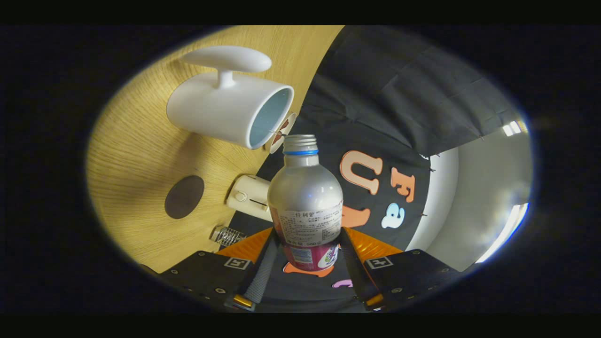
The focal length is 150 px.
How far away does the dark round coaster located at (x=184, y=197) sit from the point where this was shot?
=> 22.4 cm.
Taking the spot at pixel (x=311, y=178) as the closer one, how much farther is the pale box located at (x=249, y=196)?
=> 34.5 cm.
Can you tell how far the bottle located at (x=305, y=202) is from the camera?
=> 10.2 cm.
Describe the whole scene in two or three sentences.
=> A wide, fisheye view shows two gripper jaws around a silver bottle with a printed label. To the left, a white mug with a pale blue interior and a dark round patch are seen against light wood. To the right, orange and blue letters lie on black fabric, with a pale, shiny curved area beyond.
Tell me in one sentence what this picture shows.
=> A gripper holds a silver bottle with an open top above a wooden surface and a black cloth, with a white mug and colorful letters nearby.
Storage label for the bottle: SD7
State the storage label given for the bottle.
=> The storage label for the bottle is SD7.
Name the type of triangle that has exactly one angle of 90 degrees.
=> It is called a right triangle.
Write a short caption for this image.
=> Gripper holding a silver bottle
